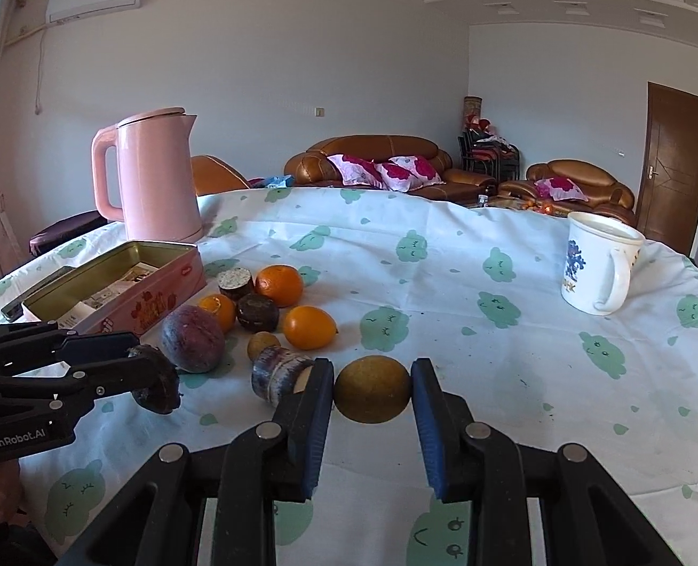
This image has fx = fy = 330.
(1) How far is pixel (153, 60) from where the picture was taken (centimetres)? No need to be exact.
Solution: Roughly 173 centimetres
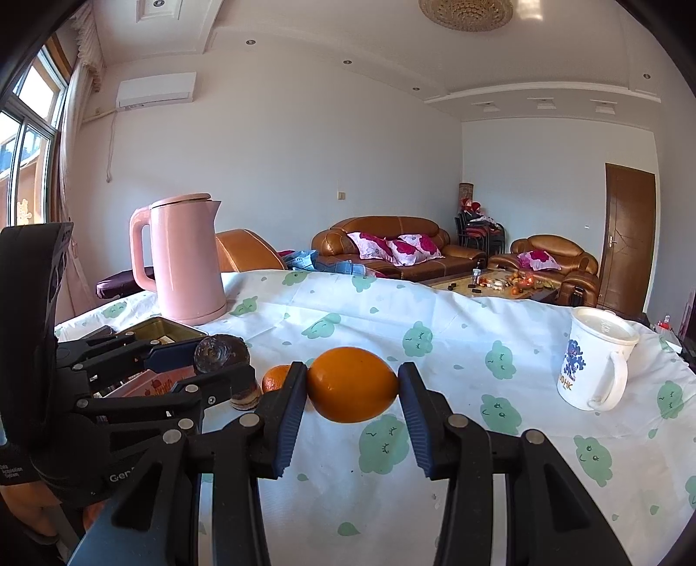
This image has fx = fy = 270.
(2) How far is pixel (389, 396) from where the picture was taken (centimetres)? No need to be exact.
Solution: Roughly 11 centimetres
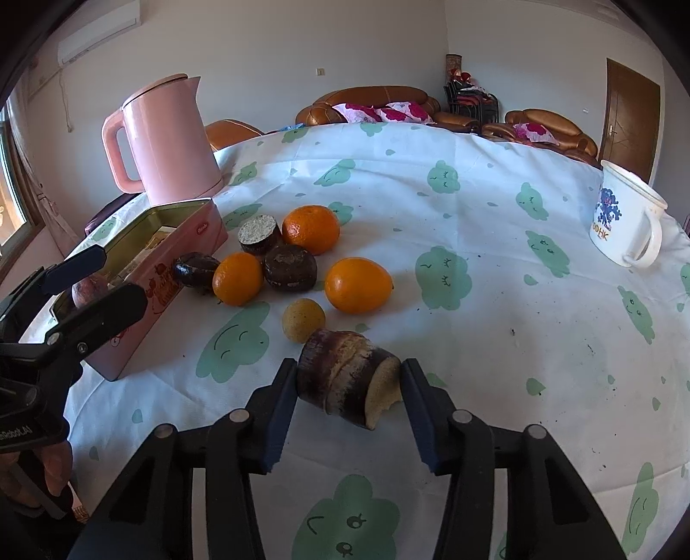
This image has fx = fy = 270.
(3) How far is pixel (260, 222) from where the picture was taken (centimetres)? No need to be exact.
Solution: Roughly 20 centimetres
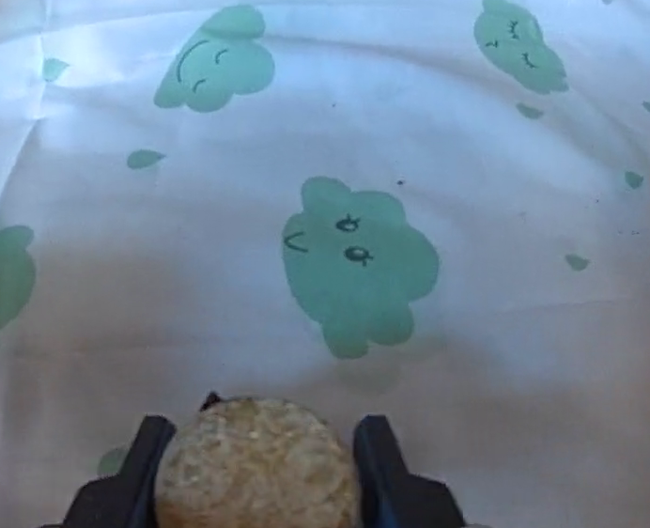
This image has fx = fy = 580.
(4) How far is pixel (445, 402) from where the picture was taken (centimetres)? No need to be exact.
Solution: Roughly 14 centimetres
